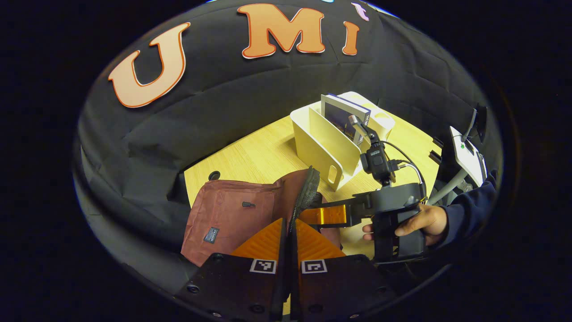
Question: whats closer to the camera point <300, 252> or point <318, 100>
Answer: point <300, 252>

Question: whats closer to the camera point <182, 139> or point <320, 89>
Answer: point <182, 139>

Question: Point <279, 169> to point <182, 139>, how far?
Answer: around 40.8 cm

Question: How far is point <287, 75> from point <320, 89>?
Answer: around 25.7 cm

